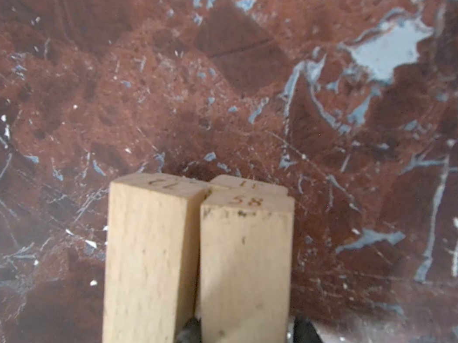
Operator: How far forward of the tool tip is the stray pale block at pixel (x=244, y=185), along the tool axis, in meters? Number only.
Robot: 0.023
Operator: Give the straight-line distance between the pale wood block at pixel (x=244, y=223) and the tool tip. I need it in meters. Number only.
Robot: 0.041
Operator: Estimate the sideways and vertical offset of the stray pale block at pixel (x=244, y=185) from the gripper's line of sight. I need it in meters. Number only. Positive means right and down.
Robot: (0.002, -0.038)
